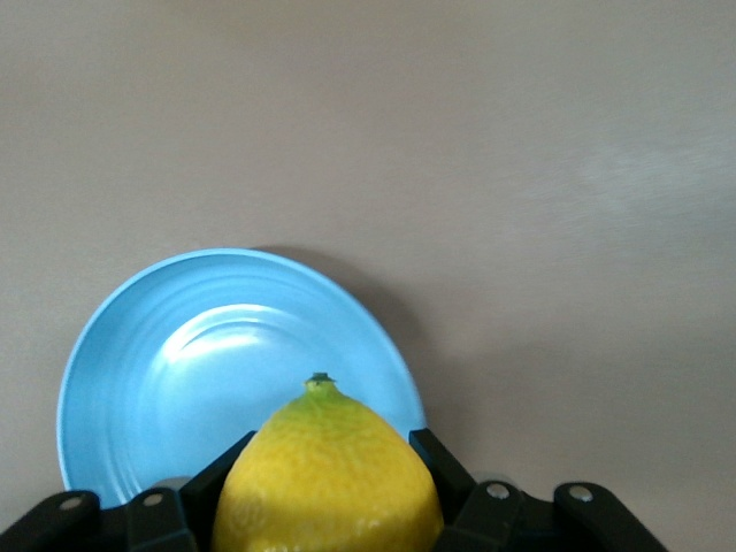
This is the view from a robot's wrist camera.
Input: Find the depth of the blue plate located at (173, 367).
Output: 24.4cm
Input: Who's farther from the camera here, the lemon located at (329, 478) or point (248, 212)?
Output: Point (248, 212)
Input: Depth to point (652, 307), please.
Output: 20.7cm
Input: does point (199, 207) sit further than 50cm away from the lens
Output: Nope
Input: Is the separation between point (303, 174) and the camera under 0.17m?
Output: Nope
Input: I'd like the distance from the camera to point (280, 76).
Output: 23.4cm
